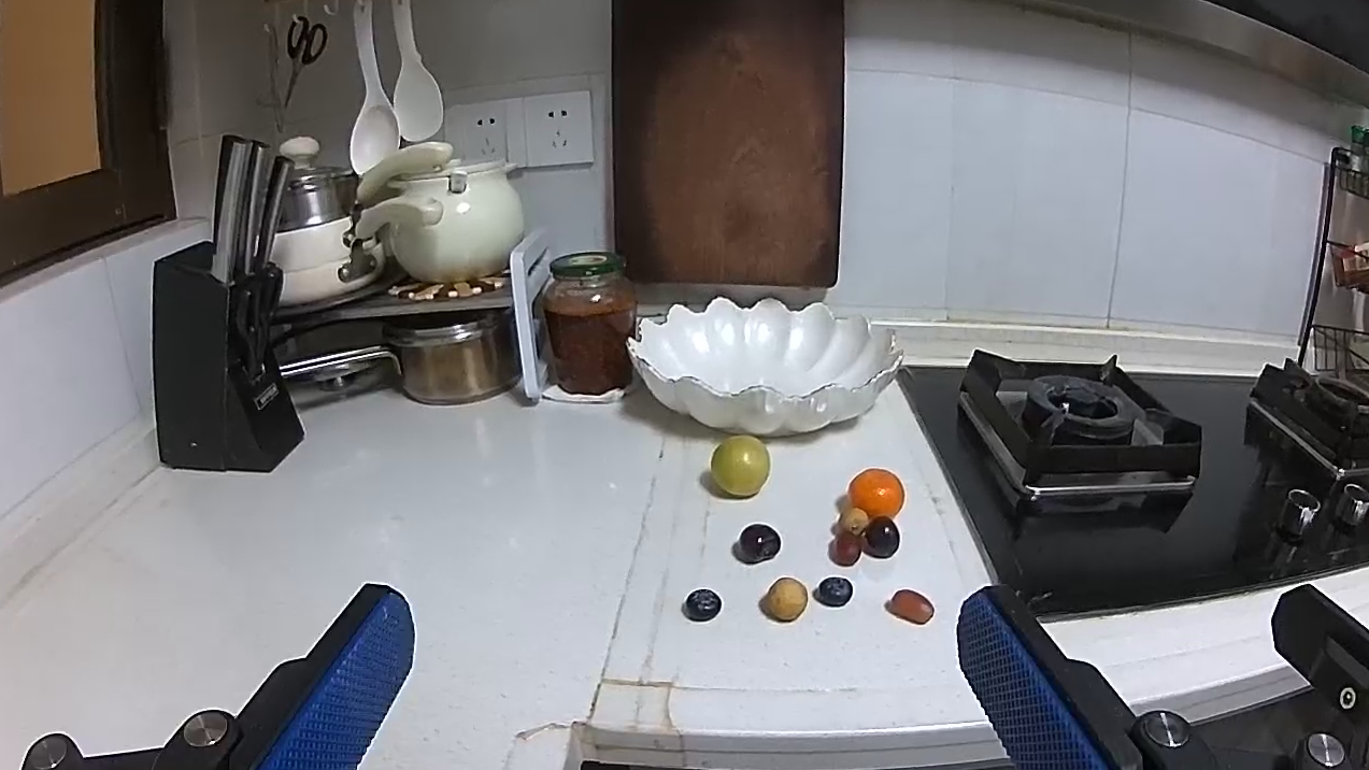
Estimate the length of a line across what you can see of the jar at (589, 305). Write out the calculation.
Real size: about 15.5 cm
Edge pixels: (589, 252), (589, 395)
Apparent size = 395 - 252 = 143 px
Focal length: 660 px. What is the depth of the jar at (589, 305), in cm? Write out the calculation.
Depth = focal length * real size / apparent size = 660 * 15.5 / 143 = 71.5 cm
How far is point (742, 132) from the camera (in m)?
0.710
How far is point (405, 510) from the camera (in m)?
0.522
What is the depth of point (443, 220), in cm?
64.7
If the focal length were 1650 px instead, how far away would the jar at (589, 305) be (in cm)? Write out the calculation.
Depth = focal length * real size / apparent size = 1650 * 15.5 / 143 = 178.8 cm
